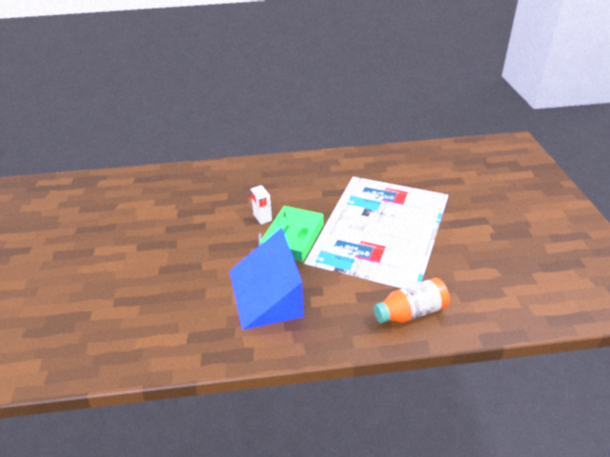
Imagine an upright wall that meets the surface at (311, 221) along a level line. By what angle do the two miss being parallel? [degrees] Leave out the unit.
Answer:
89
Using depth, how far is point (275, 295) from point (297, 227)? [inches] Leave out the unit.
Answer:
8
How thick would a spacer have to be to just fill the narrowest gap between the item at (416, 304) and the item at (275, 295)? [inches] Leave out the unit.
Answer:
4
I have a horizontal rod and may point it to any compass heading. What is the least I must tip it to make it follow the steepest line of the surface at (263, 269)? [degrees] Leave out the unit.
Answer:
38
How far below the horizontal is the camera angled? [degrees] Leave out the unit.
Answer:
40
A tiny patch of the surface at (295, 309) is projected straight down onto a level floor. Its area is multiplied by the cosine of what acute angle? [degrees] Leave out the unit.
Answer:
90
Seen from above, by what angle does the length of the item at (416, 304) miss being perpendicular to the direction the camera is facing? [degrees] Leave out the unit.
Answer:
22
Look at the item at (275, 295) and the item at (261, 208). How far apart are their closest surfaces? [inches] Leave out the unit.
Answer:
5
